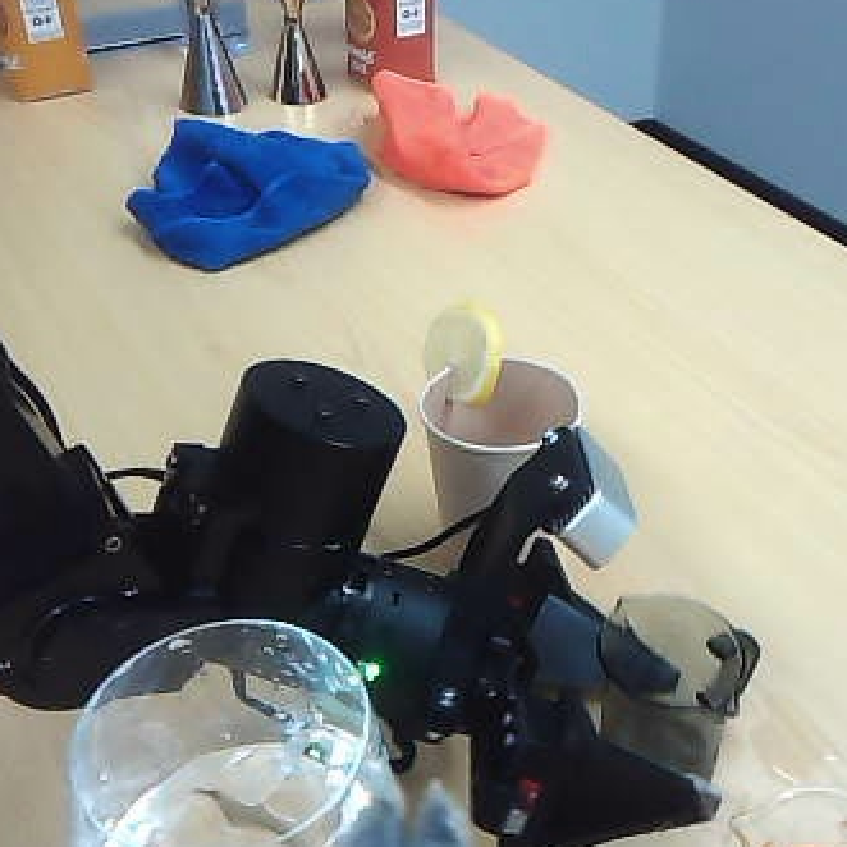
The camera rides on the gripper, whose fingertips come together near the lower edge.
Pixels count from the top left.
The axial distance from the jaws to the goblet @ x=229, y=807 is 11.4 cm.
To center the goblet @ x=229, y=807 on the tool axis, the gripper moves 6.1 cm to the left and 14.6 cm down.
